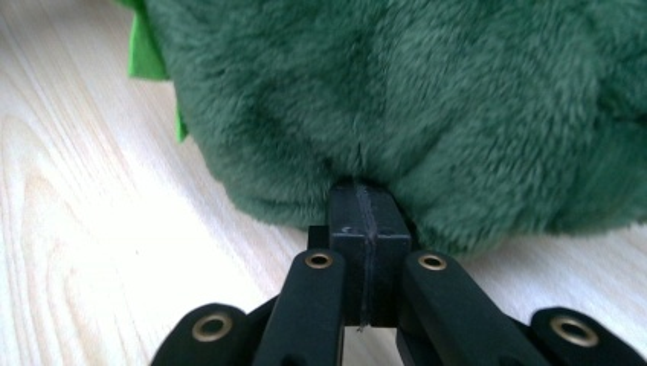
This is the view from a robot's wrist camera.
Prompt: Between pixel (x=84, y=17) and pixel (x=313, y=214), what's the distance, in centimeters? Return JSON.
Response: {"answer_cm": 18.8}

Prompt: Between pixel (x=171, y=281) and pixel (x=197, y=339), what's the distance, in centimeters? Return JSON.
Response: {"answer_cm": 7.0}

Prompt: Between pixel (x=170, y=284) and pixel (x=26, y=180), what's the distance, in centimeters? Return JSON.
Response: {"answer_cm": 8.7}

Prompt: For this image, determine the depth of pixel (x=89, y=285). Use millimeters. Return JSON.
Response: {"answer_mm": 118}

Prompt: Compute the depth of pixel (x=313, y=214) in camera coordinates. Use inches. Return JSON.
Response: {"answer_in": 3.6}

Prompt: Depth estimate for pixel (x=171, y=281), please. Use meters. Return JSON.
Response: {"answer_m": 0.115}

